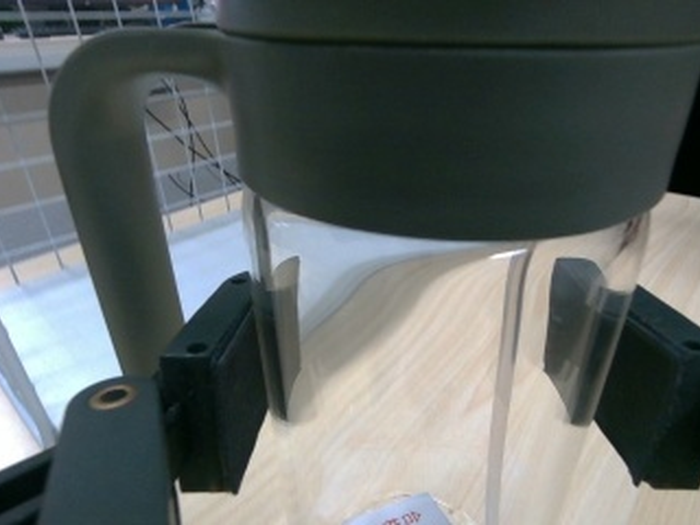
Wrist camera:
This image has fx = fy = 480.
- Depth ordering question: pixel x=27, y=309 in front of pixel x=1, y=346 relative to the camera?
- No
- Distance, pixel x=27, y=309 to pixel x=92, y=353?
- 7 centimeters
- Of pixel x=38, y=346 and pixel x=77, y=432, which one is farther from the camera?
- Pixel x=38, y=346
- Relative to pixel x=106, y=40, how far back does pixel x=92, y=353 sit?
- 18 centimeters
